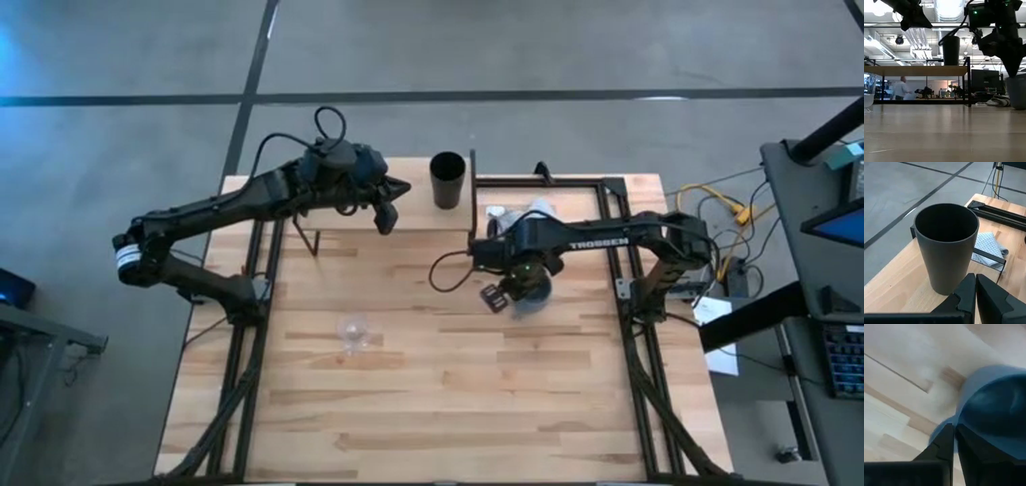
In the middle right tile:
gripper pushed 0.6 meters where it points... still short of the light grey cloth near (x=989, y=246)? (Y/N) N
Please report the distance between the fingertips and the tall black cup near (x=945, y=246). 8.0 centimeters
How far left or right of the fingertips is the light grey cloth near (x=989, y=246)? right: 7.6 centimeters
